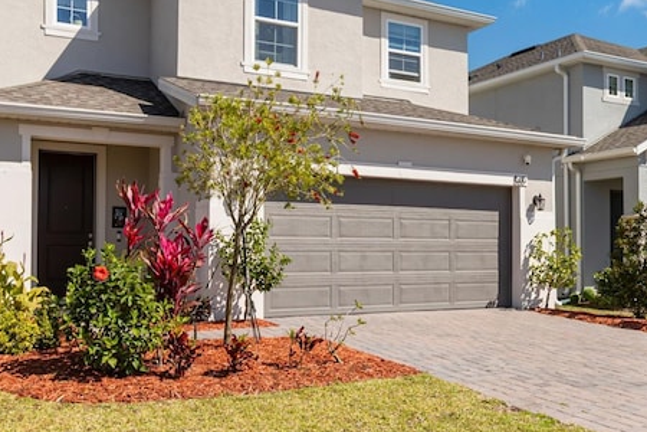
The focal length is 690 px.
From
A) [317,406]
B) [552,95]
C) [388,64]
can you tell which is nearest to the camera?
[317,406]

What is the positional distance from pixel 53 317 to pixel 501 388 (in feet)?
16.5

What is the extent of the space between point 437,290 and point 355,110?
12.4 ft

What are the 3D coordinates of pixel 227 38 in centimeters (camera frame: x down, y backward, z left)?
(-327, -1258, 176)

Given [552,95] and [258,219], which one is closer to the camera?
[258,219]

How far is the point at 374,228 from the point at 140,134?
4376mm

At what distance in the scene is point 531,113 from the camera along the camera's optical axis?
19.8 meters

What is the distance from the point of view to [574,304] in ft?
51.8

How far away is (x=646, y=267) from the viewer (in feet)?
39.4

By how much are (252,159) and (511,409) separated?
11.9 ft

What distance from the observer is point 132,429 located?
5.32 metres

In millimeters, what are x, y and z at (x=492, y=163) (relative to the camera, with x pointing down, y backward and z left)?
(-1031, -13306, -3322)

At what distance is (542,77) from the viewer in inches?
764

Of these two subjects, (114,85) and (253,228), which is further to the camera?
(114,85)

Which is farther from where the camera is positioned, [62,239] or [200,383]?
[62,239]

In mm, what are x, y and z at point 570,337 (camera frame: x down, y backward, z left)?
(1816, -10181, -3689)

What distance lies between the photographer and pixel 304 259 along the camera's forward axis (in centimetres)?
1166

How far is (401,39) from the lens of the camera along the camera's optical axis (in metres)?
15.6

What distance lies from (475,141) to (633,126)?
7.85m

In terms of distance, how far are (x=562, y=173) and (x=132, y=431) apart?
1531cm

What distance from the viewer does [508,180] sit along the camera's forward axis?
13.5 meters

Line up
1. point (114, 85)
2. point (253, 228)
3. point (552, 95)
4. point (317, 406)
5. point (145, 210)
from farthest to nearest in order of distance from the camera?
point (552, 95) > point (114, 85) > point (253, 228) > point (145, 210) > point (317, 406)

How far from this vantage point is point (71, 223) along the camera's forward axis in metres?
13.2
